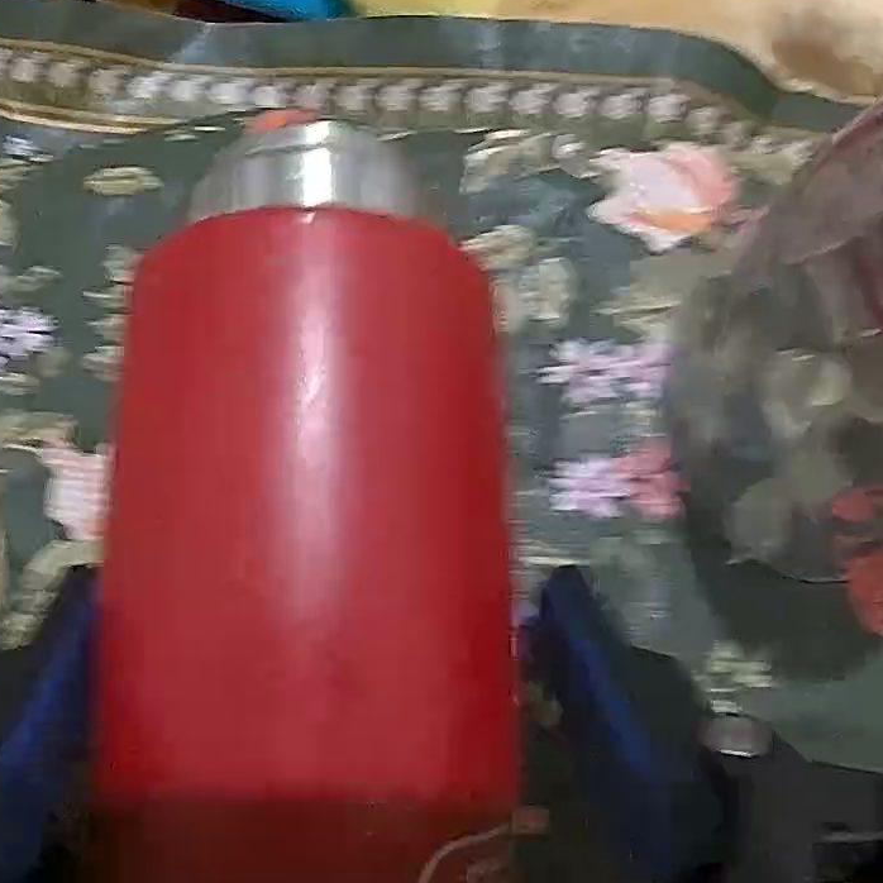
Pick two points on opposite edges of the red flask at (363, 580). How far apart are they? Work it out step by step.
Physical span ≈ 5.4 cm
Endpoints: (99, 580), (510, 580)
Apparent span = 510 - 99 = 411 px
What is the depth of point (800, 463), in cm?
10.6
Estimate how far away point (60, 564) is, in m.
0.146
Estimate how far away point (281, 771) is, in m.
0.079
